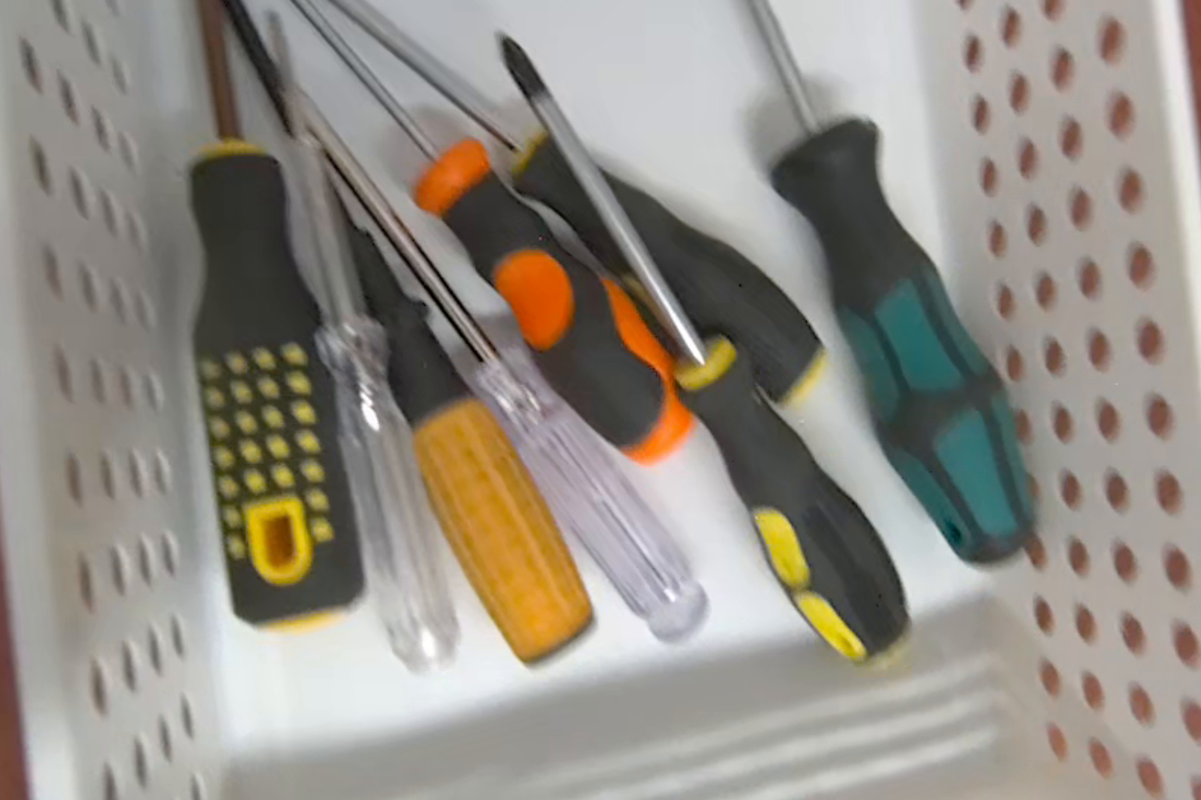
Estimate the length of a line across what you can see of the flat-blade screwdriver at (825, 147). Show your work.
Physical size ≈ 2.7 cm
Endpoints: (770, 171), (873, 127)
Size in the image = sqrt((873 - 770)^2 + (171 - 127)^2) = 112 px
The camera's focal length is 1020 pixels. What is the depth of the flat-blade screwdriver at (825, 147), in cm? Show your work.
Distance from the camera = focal length * physical size / size in the image = 1020 * 2.7 / 112 = 24.6 cm
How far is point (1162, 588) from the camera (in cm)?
21.6
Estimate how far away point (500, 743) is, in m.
0.238
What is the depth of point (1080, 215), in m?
0.230
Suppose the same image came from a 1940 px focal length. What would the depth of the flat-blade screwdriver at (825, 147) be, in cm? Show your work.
Distance from the camera = focal length * physical size / size in the image = 1940 * 2.7 / 112 = 46.8 cm
